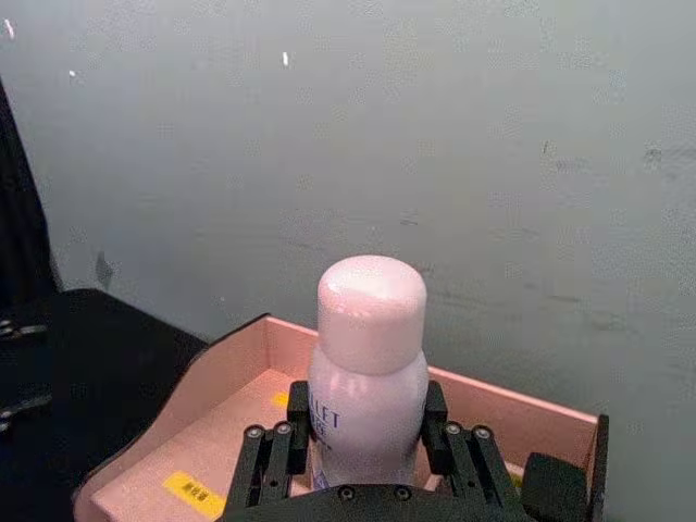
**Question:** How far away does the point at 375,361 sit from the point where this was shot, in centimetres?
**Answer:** 12.7

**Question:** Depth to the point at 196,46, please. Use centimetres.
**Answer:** 46.1

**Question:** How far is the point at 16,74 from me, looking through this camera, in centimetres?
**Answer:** 73.8

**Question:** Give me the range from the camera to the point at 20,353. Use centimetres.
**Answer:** 59.6

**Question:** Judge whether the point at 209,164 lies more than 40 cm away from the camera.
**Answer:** yes

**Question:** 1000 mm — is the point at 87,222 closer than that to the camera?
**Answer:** yes

